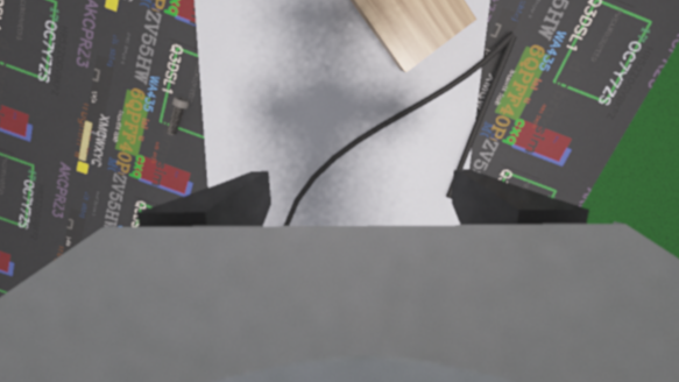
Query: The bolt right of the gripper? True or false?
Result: false
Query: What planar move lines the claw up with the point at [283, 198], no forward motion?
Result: 6.9 cm to the left / 7.7 cm down
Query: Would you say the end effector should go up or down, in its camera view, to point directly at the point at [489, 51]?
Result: up
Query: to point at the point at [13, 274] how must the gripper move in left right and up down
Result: 35.0 cm to the left / 16.5 cm down
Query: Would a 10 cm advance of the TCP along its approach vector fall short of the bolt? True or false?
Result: true
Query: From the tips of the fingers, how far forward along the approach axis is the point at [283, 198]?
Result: 15.8 cm
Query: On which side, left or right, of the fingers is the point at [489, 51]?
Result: right
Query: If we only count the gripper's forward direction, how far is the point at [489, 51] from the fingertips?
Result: 15.3 cm
